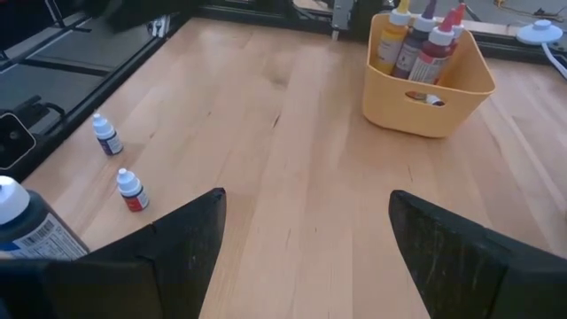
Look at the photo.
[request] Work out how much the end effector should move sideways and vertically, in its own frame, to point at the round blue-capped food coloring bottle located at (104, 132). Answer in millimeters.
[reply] Left: 190 millimeters / down: 20 millimeters
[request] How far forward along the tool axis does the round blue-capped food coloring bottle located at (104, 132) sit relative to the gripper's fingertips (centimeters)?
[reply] ~18.3 centimeters
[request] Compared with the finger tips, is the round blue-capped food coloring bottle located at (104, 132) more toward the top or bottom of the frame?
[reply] Top
